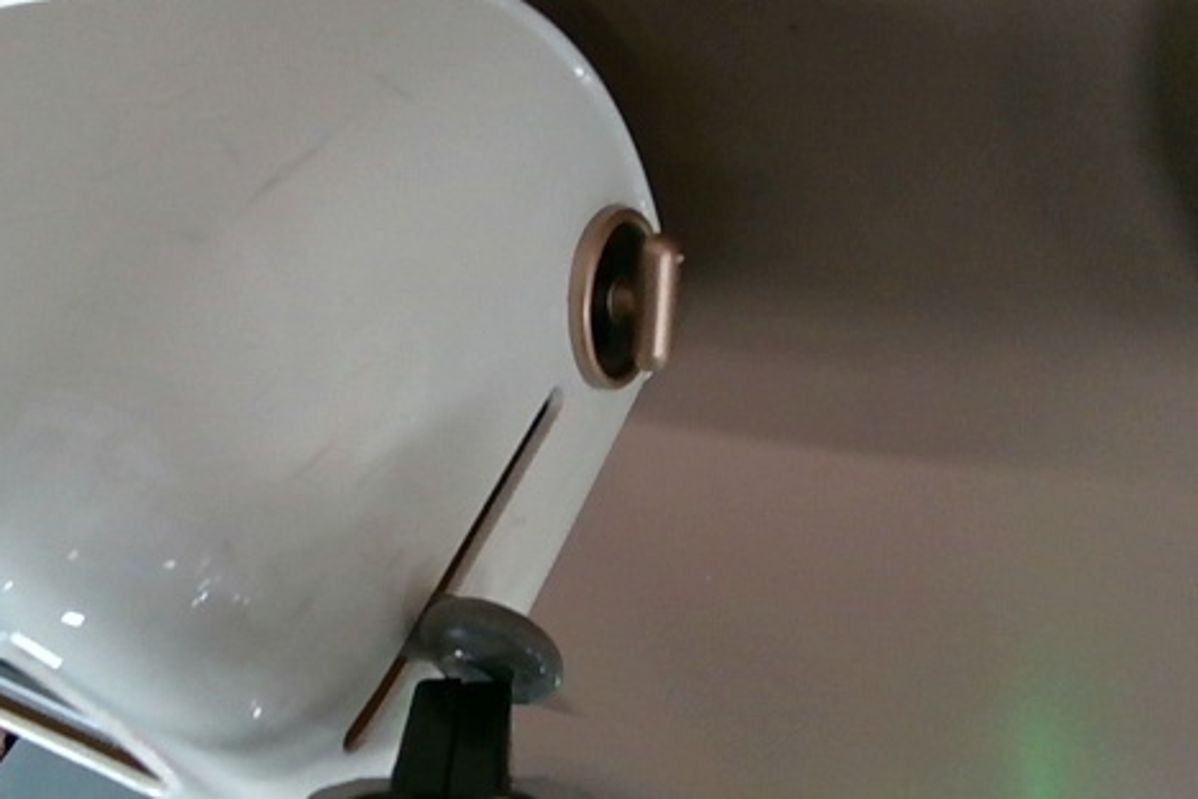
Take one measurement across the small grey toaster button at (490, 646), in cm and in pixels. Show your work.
Physical span ≈ 2.4 cm
Endpoints: (421, 619), (561, 675)
Apparent span = √((561 - 421)² + (675 - 619)²) = 151 px
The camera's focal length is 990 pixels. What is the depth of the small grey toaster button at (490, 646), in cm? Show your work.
Distance from the camera = focal length × physical span / apparent span = 990 × 2.4 / 151 = 15.7 cm
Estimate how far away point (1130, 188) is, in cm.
19.3
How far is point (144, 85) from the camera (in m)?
0.199
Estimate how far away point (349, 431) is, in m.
0.154
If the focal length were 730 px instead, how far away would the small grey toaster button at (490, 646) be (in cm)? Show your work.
Distance from the camera = focal length × physical span / apparent span = 730 × 2.4 / 151 = 11.6 cm
